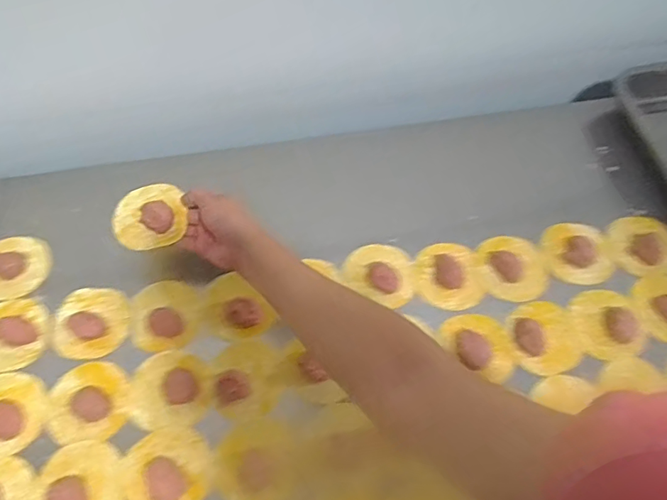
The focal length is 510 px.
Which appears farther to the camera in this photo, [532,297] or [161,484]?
[532,297]

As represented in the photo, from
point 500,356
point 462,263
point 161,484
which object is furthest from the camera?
point 462,263

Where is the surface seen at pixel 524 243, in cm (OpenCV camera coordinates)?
(22.7, -0.7, 60.6)

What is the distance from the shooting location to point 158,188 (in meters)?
0.577

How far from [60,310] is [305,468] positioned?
1.052ft

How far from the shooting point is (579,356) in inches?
21.66

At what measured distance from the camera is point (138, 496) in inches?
18.97

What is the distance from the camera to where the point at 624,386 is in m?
0.529

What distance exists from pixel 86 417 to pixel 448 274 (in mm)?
415

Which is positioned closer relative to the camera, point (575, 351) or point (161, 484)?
point (161, 484)

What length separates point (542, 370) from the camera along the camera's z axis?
539mm

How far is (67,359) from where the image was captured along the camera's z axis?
1.792ft

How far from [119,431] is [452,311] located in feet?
1.220

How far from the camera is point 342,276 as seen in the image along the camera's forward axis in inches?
23.39

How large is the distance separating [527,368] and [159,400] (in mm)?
387

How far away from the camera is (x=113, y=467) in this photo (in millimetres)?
494

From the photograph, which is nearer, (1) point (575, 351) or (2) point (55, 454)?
(2) point (55, 454)

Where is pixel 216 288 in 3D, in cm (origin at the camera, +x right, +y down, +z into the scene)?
(-13.2, 4.3, 57.4)

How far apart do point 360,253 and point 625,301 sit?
302 mm

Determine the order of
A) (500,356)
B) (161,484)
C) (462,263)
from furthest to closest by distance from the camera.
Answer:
(462,263) → (500,356) → (161,484)

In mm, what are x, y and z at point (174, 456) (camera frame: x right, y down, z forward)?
(-156, 202, 500)

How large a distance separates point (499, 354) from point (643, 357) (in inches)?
6.17

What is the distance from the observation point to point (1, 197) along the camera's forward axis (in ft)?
2.119
